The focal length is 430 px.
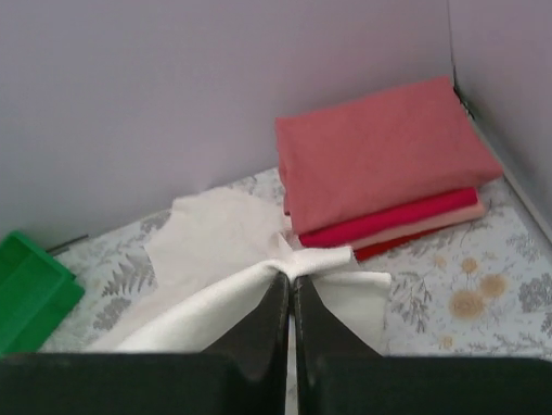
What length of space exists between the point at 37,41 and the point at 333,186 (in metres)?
0.448

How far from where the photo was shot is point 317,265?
14.8 centimetres

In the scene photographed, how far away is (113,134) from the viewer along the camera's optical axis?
722 mm

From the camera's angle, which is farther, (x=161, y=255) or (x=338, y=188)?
(x=161, y=255)

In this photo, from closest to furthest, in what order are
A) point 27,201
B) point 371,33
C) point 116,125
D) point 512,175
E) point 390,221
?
point 390,221 < point 512,175 < point 371,33 < point 116,125 < point 27,201

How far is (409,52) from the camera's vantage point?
675 millimetres

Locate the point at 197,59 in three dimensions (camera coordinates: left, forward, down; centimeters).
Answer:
(11.5, 64.5, -21.9)

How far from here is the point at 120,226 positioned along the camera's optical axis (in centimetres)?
87.4

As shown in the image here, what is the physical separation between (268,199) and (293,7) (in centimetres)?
30.1

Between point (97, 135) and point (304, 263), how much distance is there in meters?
0.662

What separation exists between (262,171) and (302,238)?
0.875 ft

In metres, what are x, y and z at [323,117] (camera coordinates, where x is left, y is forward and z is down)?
(-0.074, 0.661, -0.137)

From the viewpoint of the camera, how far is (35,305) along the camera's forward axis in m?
0.805

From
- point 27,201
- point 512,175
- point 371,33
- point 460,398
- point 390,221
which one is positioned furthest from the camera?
point 27,201

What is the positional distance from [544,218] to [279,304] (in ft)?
1.825

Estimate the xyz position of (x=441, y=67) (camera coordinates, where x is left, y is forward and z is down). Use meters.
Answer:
(-0.276, 0.703, -0.232)

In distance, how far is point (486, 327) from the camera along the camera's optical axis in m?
0.482

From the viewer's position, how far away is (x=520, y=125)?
55.1cm

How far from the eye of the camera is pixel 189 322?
165 millimetres

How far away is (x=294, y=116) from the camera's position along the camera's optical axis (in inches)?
26.85

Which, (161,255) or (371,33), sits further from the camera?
(161,255)

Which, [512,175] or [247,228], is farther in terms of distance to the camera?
[247,228]

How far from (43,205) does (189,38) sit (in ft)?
1.437
